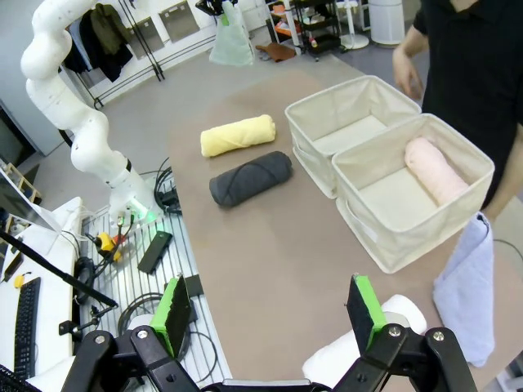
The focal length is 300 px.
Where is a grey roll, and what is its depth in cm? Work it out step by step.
Pixel: (248, 180)
Edge pixels: (212, 197), (289, 160)
Apparent span = √((289 - 212)² + (197 - 160)²) = 85 px
Actual span ≈ 20.8 cm
Distance from the camera = focal length · actual span / apparent span = 300 · 20.8 / 85 = 73.4 cm
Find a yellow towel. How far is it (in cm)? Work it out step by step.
Pixel: (248, 132)
Edge pixels: (201, 145), (274, 125)
Apparent span = √((274 - 201)² + (145 - 125)²) = 76 px
Actual span ≈ 22.4 cm
Distance from the camera = focal length · actual span / apparent span = 300 · 22.4 / 76 = 88.4 cm
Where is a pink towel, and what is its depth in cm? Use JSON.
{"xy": [426, 159], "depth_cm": 58.4}
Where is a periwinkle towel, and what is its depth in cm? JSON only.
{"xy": [463, 287], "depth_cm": 38.1}
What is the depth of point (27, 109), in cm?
307.3
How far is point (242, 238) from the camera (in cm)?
68.5
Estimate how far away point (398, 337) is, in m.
0.091
